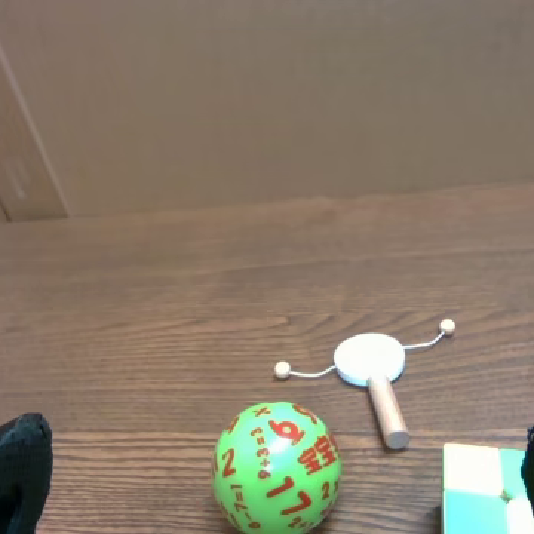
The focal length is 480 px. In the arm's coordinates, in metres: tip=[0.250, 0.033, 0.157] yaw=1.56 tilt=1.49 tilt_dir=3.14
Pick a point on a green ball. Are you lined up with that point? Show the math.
Green ball: at (278, 467)
Where the gripper would land if lowered vertically: below the image
Offset right in the image ≈ -0.019 m
Offset up in the image ≈ 0.075 m
Image right, in the arm's axes = (cos(yaw), sin(yaw)) = (cos(1.56), sin(1.56)) = (0.011, 1.000)
Image up, in the arm's axes = (-sin(yaw), cos(yaw)) = (-1.000, 0.011)
Move = offset right × image right + offset up × image up = -0.019 × (0.011, 1.000) + 0.075 × (-1.000, 0.011) = (-0.075, -0.018) m
Goal = tip + move = (0.250, 0.033) + (-0.075, -0.018) = (0.175, 0.015) m
Distance to move = √((-0.075)² + (-0.018)²) = 0.077 m
Lined up (within 0.02 m)? 0.077 ≥ 0.02, so no
